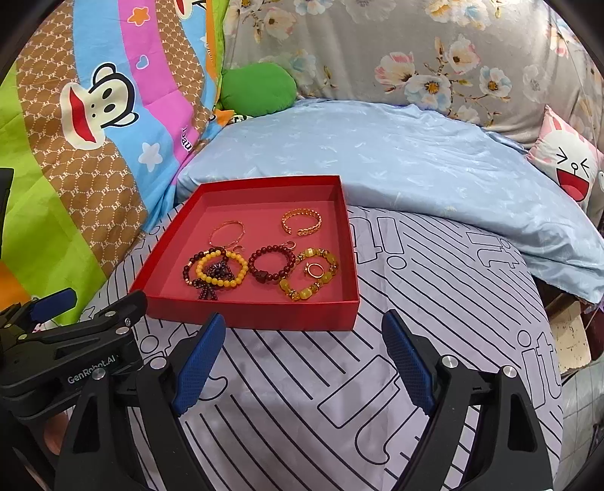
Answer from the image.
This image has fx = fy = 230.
[request] The point at (442, 423) is less than 3 cm from camera, true?
[reply] no
[request] In this picture, how far from the camera is the point at (350, 253)? Answer in a sentence.
[reply] It's 23.3 cm away.
[request] At what distance from the camera does the point at (249, 380) appear? Tell me briefly.
[reply] Estimated at 18.5 cm.
[request] What is the distance between the camera and the point at (153, 370)? Answer in a sentence.
[reply] I'd estimate 6.4 cm.
